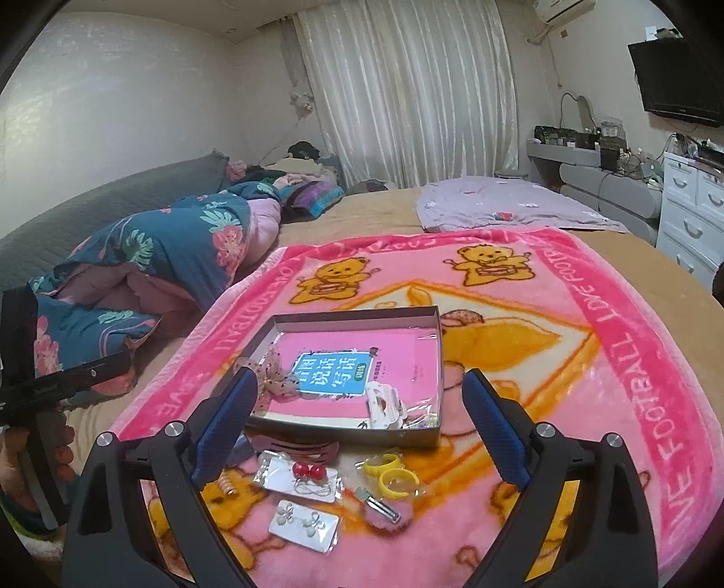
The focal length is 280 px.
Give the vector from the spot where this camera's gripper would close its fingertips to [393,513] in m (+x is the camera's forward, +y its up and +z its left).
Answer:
(0.046, -0.141, -0.027)

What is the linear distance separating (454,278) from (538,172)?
2780 mm

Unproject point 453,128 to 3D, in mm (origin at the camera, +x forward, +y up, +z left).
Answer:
(2252, 1663, -926)

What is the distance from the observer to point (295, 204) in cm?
135.5

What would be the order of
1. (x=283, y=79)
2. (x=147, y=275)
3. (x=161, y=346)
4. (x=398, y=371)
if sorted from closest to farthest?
(x=398, y=371), (x=147, y=275), (x=161, y=346), (x=283, y=79)

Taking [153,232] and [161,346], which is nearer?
[153,232]

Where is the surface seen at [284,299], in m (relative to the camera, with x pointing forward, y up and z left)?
(0.639, -0.005, 0.177)

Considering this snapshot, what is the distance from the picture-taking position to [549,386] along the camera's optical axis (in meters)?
0.278

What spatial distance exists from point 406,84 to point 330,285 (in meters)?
2.523

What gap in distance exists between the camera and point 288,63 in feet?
6.877

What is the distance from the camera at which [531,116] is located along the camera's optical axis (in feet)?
6.624

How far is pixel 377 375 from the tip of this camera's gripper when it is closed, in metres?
0.249

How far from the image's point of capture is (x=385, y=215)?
1134 millimetres

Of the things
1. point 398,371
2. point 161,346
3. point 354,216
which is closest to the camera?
point 398,371

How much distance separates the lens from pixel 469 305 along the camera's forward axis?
18.56 inches

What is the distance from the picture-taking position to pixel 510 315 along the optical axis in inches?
16.55

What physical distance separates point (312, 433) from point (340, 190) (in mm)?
1665

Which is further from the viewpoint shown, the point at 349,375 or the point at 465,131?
the point at 465,131

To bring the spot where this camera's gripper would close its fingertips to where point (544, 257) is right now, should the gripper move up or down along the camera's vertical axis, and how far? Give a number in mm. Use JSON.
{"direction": "up", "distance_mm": 132}

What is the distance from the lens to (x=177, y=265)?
0.543m

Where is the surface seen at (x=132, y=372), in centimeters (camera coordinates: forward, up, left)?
(45.5, -17.2, 51.6)

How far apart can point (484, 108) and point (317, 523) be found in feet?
10.100

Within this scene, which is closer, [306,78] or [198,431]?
[198,431]

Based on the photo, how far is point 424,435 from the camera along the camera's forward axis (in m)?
0.247

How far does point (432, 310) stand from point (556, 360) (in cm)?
21.2

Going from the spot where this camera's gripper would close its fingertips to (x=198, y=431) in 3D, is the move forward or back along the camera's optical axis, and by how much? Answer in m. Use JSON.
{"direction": "back", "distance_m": 0.059}

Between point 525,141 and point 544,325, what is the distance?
9.408ft
